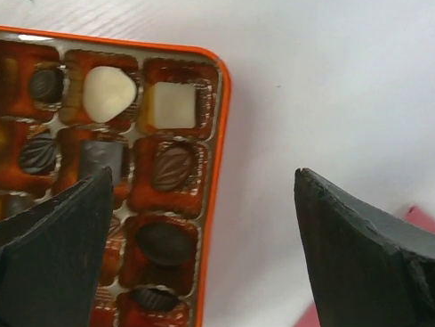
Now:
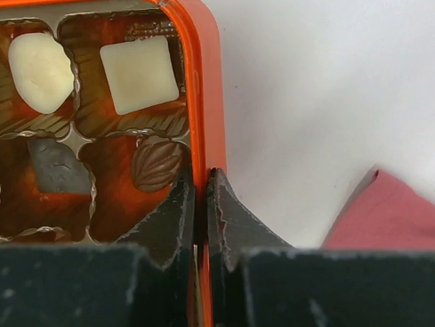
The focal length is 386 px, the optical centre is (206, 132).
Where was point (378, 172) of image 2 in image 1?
[413, 207]
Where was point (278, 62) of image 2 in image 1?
[327, 71]
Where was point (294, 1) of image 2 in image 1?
[354, 13]
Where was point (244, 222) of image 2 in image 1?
on the gripper
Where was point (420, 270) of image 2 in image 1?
on the gripper
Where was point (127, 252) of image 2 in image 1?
on the gripper
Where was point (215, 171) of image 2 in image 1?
on the gripper
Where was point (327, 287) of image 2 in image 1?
on the gripper
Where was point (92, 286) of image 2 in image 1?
on the gripper
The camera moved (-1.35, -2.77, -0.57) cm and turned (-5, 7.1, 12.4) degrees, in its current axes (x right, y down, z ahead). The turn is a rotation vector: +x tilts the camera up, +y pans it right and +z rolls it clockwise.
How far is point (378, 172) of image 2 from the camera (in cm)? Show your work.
Same point in image 1: (413, 207)
Lens distortion: small
Without the rotation = (413, 207) rotated by (5, -7.1, -12.4) degrees = (361, 131)
Disparity in y = 131 − 172 = -41 px
Pixels from centre = 131 − 132 = -1 px
Depth = (focal length × move down − pixels from centre × move ahead) / disparity = (386 × (-2.77) − (-1) × (-0.57)) / (-41) = (-1069.22 − 0.57) / (-41) = -1069.79 / (-41) = 26.1 cm
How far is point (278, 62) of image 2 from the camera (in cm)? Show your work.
Same point in image 1: (327, 71)
Lens distortion: small
Without the rotation = (327, 71) rotated by (5, -7.1, -12.4) degrees = (259, 19)
Disparity in y = 19 − 62 = -43 px
Pixels from centre = 19 − 132 = -113 px
Depth = (focal length × move down − pixels from centre × move ahead) / disparity = (386 × (-2.77) − (-113) × (-0.57)) / (-43) = (-1069.22 − 64.41) / (-43) = -1133.63 / (-43) = 26.4 cm
